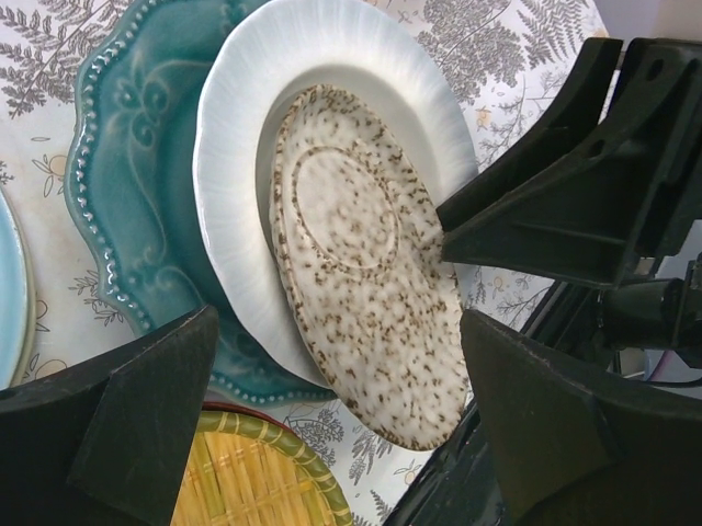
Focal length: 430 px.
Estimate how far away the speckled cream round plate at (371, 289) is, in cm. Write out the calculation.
Actual size: about 16.9 cm
Opposite edges: (312, 87), (419, 450)
Apparent size = sqrt((419 - 312)^2 + (450 - 87)^2) = 378 px
Distance = focal length * actual size / apparent size = 430 * 16.9 / 378 = 19.2 cm
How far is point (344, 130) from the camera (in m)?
0.22
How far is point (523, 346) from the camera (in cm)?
10.5
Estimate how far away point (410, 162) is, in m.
0.24
